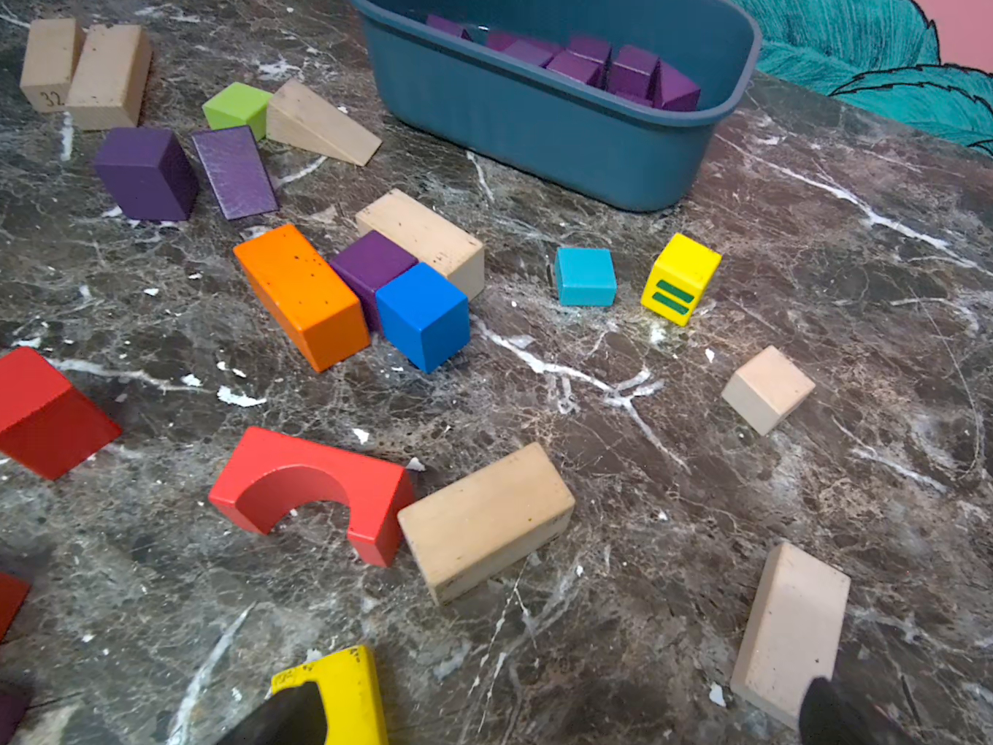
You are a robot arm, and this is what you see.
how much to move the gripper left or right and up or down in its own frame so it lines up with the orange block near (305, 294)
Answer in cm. The gripper should go 11.3 centimeters left and 4.2 centimeters up.
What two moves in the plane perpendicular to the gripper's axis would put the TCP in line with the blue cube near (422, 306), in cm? The in-plane displacement from the gripper axis to the blue cube near (422, 306) amounts to 6.1 centimeters left and 3.7 centimeters up.
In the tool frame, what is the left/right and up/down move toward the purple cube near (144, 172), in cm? To line the gripper up with the purple cube near (144, 172) in its own frame, it should move 20.8 centimeters left and 8.8 centimeters up.
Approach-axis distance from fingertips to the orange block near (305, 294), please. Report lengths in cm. Looks like 15.8 centimeters.
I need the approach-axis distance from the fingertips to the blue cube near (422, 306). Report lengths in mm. About 159 millimeters along the axis.
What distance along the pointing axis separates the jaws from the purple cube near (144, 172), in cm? Roughly 21.0 centimeters ahead of the tips.
